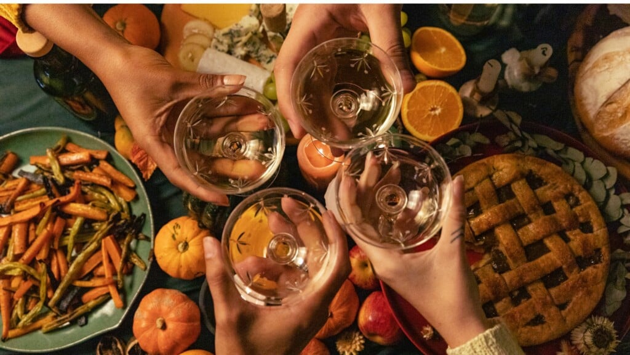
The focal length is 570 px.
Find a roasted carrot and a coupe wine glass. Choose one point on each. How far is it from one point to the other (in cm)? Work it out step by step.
Roasted carrot: at (109, 276), depth ≈ 67.8 cm
Coupe wine glass: at (276, 246), depth ≈ 59.8 cm
Offset in the image plane ≈ 20.9 cm
Depth offset = 67.8 − 59.8 = 8.0 cm
Distance = √(offset in the image plane² + depth offset²) = √(20.9² + 8.0²) = 22.4 cm
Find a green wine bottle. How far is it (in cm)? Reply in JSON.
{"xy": [69, 81], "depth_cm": 66.2}
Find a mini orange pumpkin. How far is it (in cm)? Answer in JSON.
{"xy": [181, 248], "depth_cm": 67.3}
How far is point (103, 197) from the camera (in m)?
0.707
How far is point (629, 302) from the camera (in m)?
0.650
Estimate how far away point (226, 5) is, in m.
0.753
